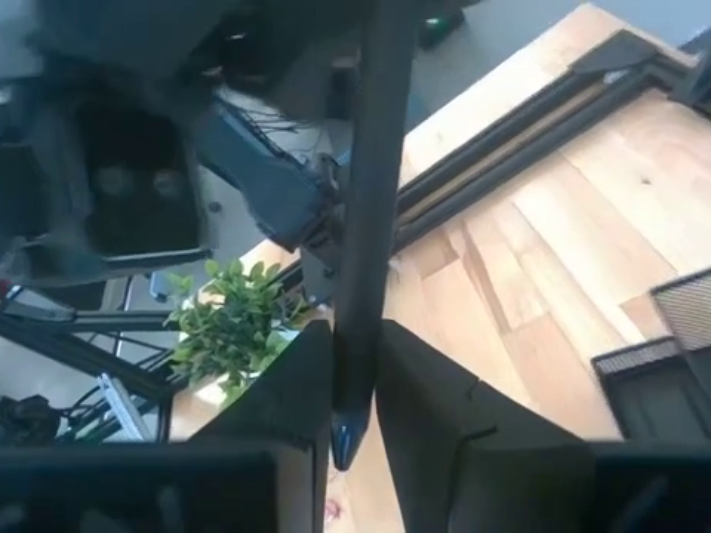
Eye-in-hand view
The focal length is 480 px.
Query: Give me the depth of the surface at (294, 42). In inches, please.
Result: About 4.9 in from the camera.
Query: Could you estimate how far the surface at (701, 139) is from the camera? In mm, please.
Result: I'd estimate 435 mm.
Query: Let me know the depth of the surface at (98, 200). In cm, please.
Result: Somewhere near 12.5 cm.
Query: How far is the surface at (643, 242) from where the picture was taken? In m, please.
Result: About 0.416 m from the camera.
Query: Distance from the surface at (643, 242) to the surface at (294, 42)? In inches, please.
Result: Approximately 15.3 in.
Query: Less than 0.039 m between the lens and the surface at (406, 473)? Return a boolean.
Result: false
